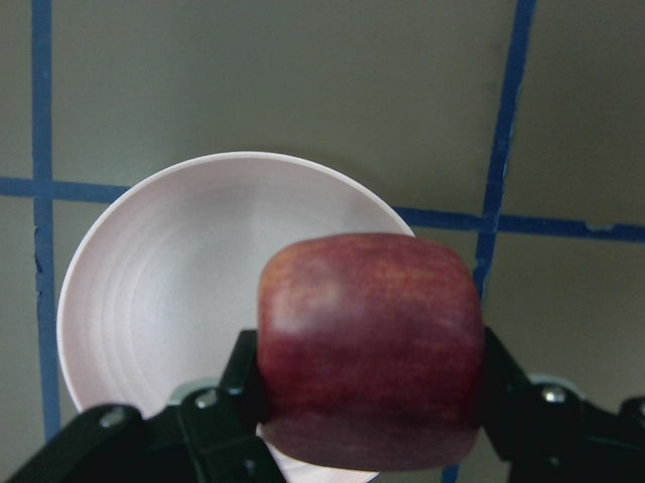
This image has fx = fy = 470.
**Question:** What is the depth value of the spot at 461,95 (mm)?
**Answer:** 246 millimetres

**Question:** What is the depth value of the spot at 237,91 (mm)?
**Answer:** 243 millimetres

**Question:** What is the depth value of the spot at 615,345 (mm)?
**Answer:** 273 millimetres

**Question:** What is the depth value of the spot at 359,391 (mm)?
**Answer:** 136 millimetres

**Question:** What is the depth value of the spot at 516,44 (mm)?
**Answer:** 241 millimetres

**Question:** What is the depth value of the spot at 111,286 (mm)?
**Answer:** 247 millimetres

